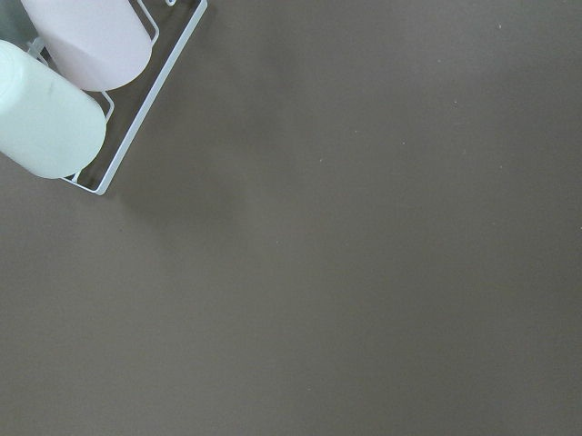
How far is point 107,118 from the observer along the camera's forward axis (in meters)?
0.413

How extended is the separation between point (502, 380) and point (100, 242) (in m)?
0.399

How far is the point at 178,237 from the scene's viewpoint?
405 mm

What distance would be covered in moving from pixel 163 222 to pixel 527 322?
359 mm

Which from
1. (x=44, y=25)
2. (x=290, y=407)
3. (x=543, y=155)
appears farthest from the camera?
(x=543, y=155)

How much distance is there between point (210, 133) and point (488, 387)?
1.172ft

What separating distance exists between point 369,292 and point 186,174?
0.687ft

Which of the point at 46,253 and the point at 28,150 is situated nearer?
the point at 28,150

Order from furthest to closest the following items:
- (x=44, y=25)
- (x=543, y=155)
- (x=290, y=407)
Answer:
(x=543, y=155), (x=290, y=407), (x=44, y=25)

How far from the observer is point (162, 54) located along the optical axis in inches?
16.80

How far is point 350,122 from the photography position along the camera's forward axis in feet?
1.387

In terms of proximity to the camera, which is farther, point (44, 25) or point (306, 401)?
point (306, 401)

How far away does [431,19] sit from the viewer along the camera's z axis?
0.439 metres

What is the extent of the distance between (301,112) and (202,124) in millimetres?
99

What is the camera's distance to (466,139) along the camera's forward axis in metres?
0.422

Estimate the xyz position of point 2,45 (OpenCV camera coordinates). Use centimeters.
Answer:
(-17.7, -10.7, 25.7)

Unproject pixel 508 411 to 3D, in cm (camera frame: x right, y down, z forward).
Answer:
(20.0, 17.6, 38.8)

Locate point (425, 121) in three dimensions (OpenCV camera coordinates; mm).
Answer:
(134, -100, 424)

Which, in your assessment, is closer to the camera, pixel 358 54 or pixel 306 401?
pixel 306 401

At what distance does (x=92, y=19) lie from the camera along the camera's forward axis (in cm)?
28.8

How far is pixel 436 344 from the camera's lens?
0.395 m

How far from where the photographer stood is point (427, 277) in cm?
40.3

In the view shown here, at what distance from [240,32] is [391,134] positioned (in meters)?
0.187
